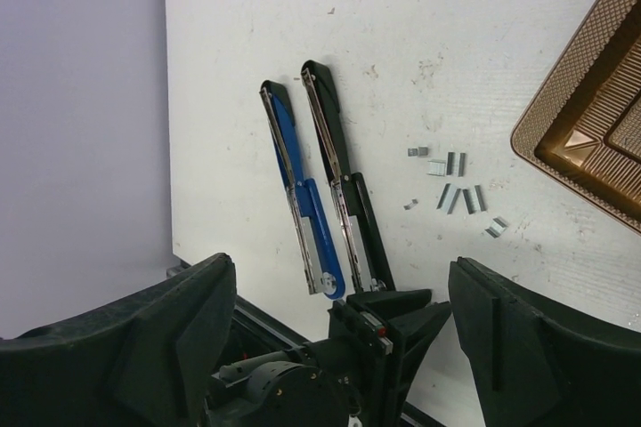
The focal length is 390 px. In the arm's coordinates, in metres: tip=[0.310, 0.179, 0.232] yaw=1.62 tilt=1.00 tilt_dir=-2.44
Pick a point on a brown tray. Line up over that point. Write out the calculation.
Brown tray: pixel (623, 107)
Where the gripper would land: (537, 206)
Gap right in the image ≈ 0.053 m
Gap up in the image ≈ 0.073 m
Image right, in the arm's axes = (cos(yaw), sin(yaw)) = (cos(1.62), sin(1.62)) = (-0.049, 0.999)
Image up, in the arm's axes = (-sin(yaw), cos(yaw)) = (-0.999, -0.049)
Move = gap right · image right + gap up · image up = 0.053 · (-0.049, 0.999) + 0.073 · (-0.999, -0.049) = (-0.076, 0.049) m
New position = tip + move = (0.310, 0.179) + (-0.076, 0.049) = (0.234, 0.228) m
Distance to move = √((-0.076)² + 0.049²) = 0.090 m
Lined up before the move (within 0.02 m)? 0.090 ≥ 0.02, so no
